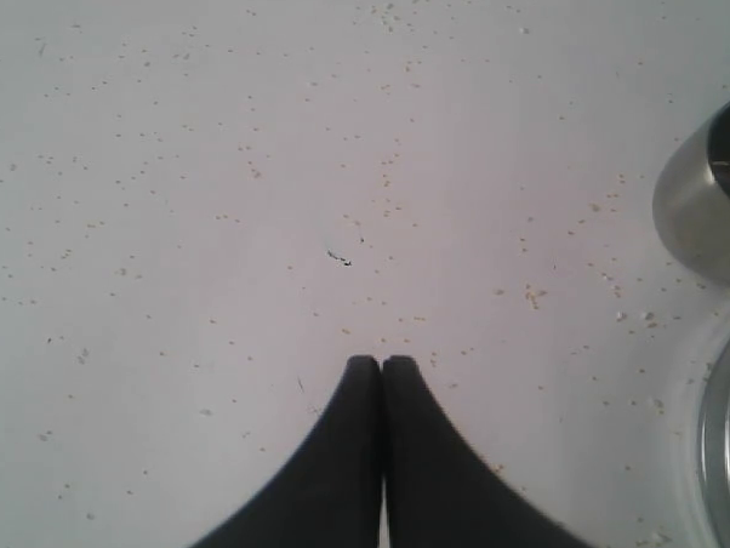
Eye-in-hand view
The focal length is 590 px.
A string stretched from the spot at 38,188 to the spot at 331,464 would measure 14.5 inches.
The camera's distance to the spot at 296,171 comes out to 14.2 inches.
In this image, the depth of the spot at 95,283 is roughly 13.9 inches.
